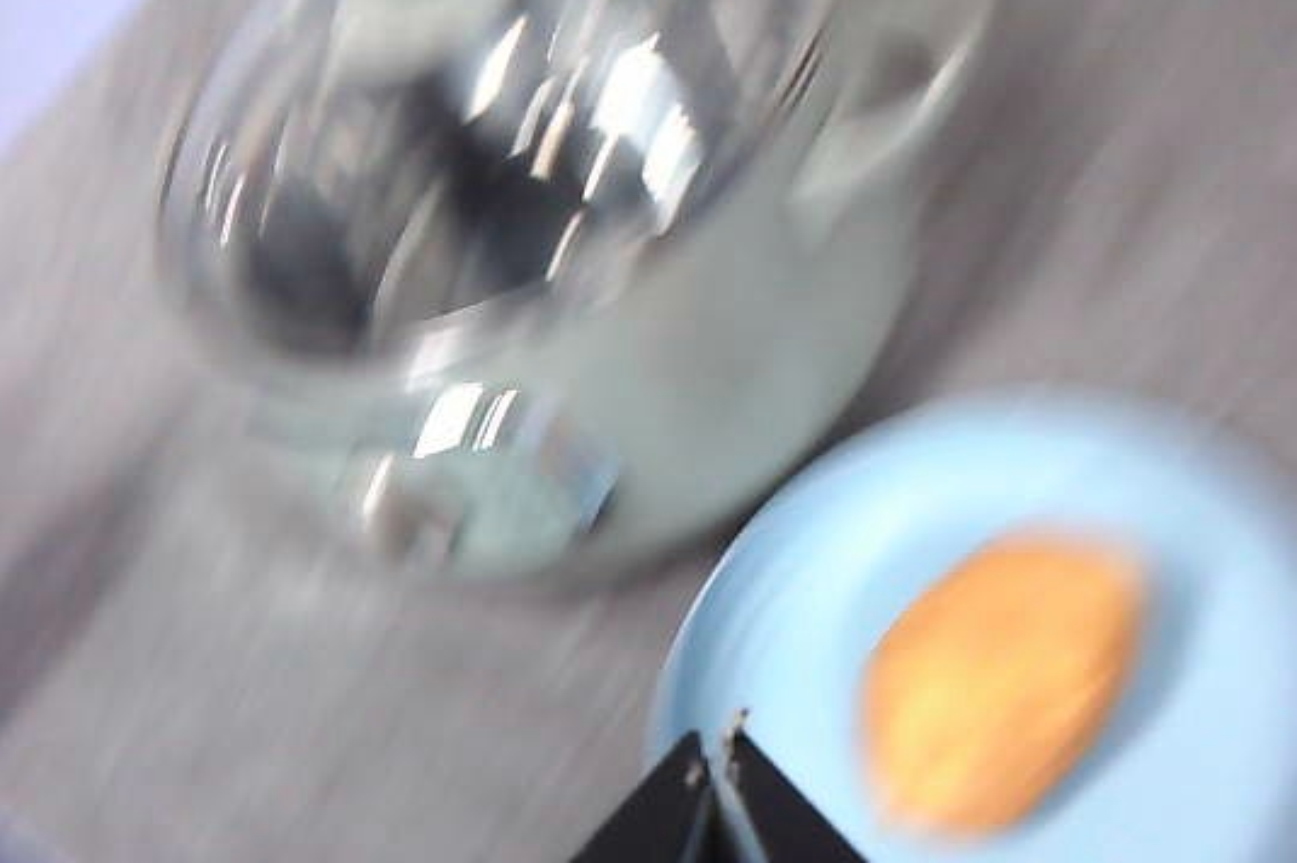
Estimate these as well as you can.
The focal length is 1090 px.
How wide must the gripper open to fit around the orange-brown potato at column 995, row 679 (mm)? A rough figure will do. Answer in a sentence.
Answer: The estimated width of the orange-brown potato at column 995, row 679 is 59 millimetres.
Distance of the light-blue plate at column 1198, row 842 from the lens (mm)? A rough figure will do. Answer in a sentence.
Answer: The picture puts the light-blue plate at column 1198, row 842 at a depth of 305 millimetres.
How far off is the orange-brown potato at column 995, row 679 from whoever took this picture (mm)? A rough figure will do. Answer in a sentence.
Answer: The orange-brown potato at column 995, row 679 lies at roughly 288 millimetres from the camera.
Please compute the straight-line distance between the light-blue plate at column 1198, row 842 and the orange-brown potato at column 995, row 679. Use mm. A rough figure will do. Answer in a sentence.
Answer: The straight-line distance between the light-blue plate at column 1198, row 842 and the orange-brown potato at column 995, row 679 is 78 millimetres.
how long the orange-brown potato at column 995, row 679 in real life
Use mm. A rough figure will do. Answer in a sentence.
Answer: At its longest, the orange-brown potato at column 995, row 679 measures roughly 97 millimetres.
